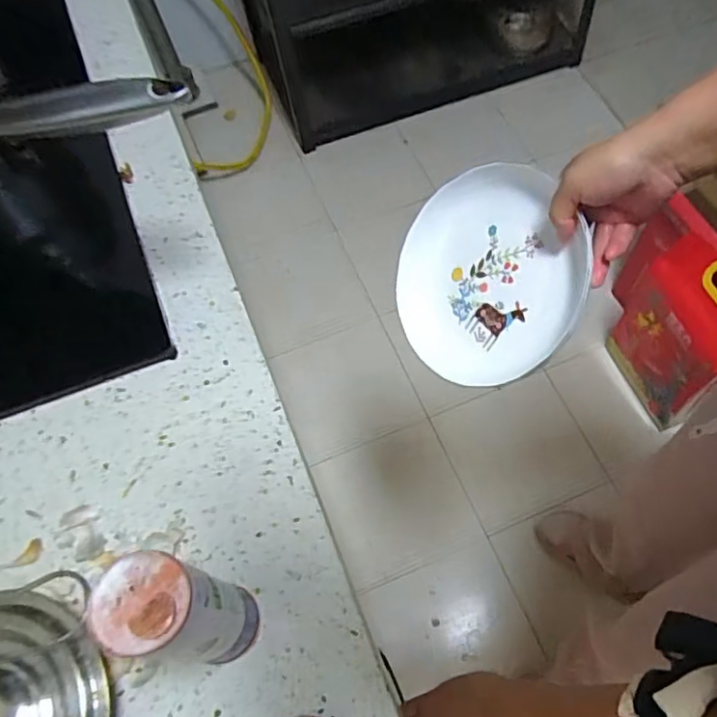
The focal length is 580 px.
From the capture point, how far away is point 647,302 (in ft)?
3.762

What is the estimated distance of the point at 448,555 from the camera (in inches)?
45.96

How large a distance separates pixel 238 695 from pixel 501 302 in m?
0.375

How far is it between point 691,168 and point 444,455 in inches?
35.20

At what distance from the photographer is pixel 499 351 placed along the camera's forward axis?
510mm

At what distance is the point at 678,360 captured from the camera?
1.094m

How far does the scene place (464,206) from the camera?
1.735 ft

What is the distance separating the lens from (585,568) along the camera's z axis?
1115 millimetres

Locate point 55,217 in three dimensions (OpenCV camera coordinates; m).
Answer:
(-0.469, -0.214, 1.003)

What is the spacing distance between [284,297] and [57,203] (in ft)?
1.981

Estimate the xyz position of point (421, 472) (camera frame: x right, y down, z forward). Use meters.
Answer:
(0.136, 0.244, 1.212)

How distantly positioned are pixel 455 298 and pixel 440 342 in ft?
0.143

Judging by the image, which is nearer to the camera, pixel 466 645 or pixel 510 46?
pixel 466 645

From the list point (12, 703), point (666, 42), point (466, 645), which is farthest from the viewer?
point (666, 42)

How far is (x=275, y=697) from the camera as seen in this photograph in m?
0.396

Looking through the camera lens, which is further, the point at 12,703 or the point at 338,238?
the point at 338,238

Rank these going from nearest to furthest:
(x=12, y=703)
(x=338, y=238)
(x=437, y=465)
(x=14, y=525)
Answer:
1. (x=12, y=703)
2. (x=14, y=525)
3. (x=437, y=465)
4. (x=338, y=238)

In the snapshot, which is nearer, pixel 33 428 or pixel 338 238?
pixel 33 428

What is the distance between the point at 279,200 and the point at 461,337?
1.271 m

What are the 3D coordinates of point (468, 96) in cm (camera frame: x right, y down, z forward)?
(34.6, -79.1, 185.0)

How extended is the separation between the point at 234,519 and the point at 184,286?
0.774 feet

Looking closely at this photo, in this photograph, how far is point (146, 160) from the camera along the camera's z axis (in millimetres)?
666

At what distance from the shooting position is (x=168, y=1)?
186.0cm
